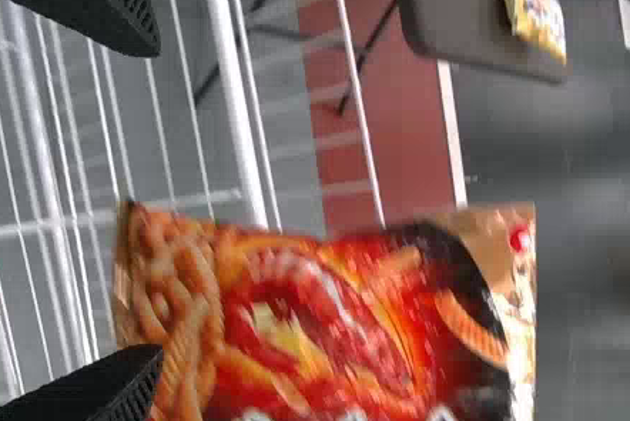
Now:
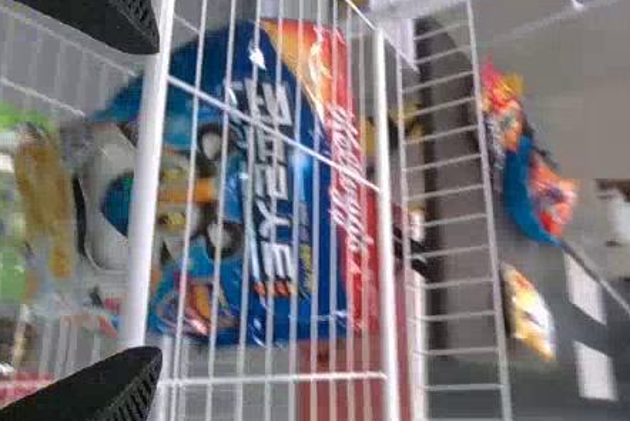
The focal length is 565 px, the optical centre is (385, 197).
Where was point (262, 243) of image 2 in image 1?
out of view
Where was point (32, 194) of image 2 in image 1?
out of view
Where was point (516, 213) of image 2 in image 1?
out of view
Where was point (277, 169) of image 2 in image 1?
out of view
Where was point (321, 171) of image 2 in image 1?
out of view
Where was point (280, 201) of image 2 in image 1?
out of view
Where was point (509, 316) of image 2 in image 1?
[508, 10]
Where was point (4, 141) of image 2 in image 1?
out of view
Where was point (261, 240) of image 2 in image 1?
out of view
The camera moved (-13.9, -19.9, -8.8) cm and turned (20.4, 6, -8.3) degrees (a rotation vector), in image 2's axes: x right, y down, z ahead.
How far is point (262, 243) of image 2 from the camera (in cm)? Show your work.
Same point in image 1: out of view, so can't triangulate
Depth by eye: about 43.8 cm
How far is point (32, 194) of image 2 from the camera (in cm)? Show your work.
Same point in image 1: out of view, so can't triangulate
Depth by eye: about 48.1 cm
